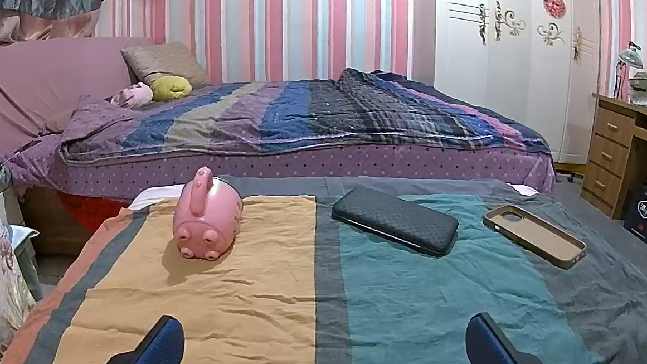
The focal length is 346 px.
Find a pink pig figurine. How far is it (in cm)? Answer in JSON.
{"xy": [206, 225], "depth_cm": 34.2}
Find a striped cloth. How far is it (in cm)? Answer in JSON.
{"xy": [378, 341], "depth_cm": 26.1}
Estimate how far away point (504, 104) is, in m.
2.179
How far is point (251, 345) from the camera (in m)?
0.254
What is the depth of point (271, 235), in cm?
40.7
